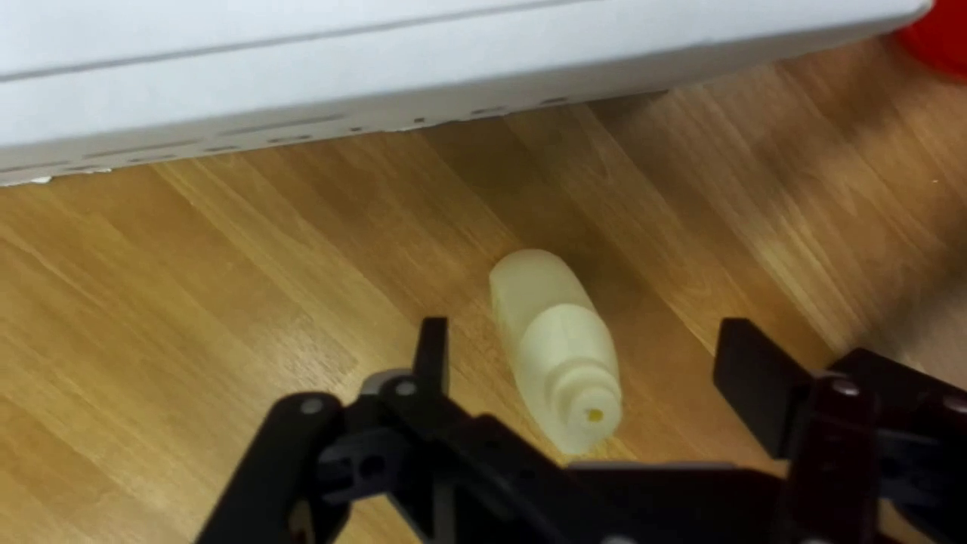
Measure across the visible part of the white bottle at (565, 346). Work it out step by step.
True size ~ 2.7 cm
Endpoints: (512, 365), (608, 332)
Size in pixels = sqrt((608 - 512)**2 + (365 - 332)**2) = 102 px
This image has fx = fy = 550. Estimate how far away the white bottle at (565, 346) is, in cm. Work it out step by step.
Distance from the camera = focal length * true size / size in pixels = 550 * 2.7 / 102 = 14.6 cm
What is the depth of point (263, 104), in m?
0.10
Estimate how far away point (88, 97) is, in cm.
9.4
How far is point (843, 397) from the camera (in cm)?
11.5
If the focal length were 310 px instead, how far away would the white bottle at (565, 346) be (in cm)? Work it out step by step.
Distance from the camera = focal length * true size / size in pixels = 310 * 2.7 / 102 = 8.2 cm
